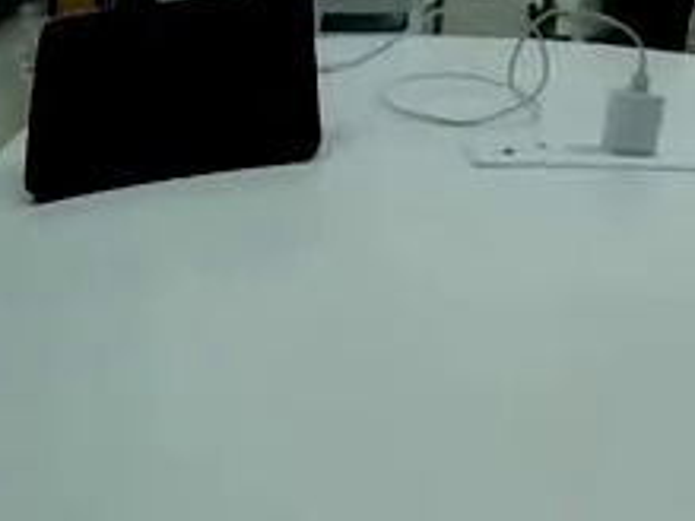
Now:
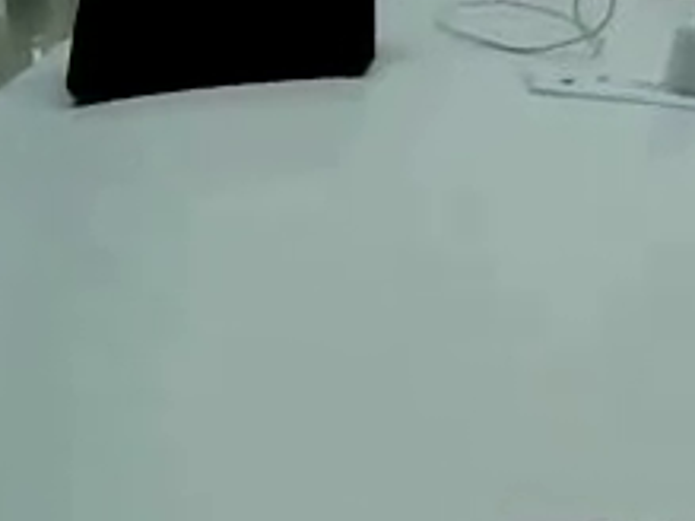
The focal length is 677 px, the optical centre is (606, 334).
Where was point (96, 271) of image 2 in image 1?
[78, 371]
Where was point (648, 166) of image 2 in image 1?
[594, 229]
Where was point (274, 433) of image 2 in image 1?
[269, 517]
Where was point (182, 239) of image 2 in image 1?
[157, 336]
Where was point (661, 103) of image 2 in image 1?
[601, 165]
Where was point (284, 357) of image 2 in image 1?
[269, 444]
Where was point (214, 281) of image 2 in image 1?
[193, 375]
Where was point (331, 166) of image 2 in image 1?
[292, 254]
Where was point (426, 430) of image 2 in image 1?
[411, 503]
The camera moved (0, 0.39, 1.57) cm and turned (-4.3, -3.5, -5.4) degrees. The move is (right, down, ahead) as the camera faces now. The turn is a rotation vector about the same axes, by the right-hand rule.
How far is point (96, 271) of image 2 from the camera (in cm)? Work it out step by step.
Match in image 1: (78, 371)
Lens distortion: too large to triangulate
Estimated depth ≈ 21.7 cm
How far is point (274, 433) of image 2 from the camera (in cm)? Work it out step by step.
Match in image 1: (269, 517)
Lens distortion: too large to triangulate
Estimated depth ≈ 18.1 cm
